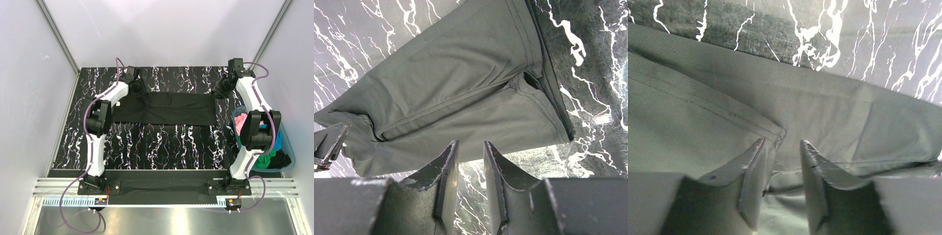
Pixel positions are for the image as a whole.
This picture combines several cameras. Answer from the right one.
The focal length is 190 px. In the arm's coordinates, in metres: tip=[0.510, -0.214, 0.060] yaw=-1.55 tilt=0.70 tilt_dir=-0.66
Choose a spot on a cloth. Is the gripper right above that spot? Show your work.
Cloth: at (849, 118)
Spot straight below the gripper: (763, 126)
Offset right in the picture ≈ 0.111 m
Offset up in the picture ≈ -0.007 m (measured in the arm's xy plane; from this camera angle, the point appears above the landing spot)
Picture right, in the arm's axes = (cos(yaw), sin(yaw)) = (cos(-1.55), sin(-1.55)) = (0.021, -1.000)
Picture up, in the arm's axes = (-sin(yaw), cos(yaw)) = (1.000, 0.021)
Move = offset right · picture right + offset up · picture up = 0.111 · (0.021, -1.000) + (-0.007) · (1.000, 0.021) = (-0.005, -0.111) m
Goal = tip + move = (0.510, -0.214) + (-0.005, -0.111) = (0.505, -0.325) m
Distance to move = √((-0.005)² + (-0.111)²) = 0.111 m
Lined up (within 0.02 m)? 0.111 ≥ 0.02, so no
